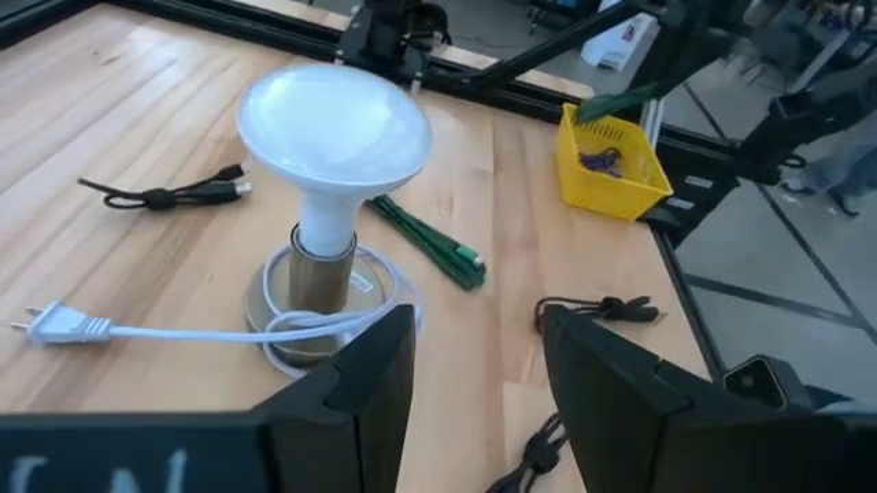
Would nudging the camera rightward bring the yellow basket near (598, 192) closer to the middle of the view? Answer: Yes
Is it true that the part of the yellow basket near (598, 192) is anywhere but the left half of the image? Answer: Yes
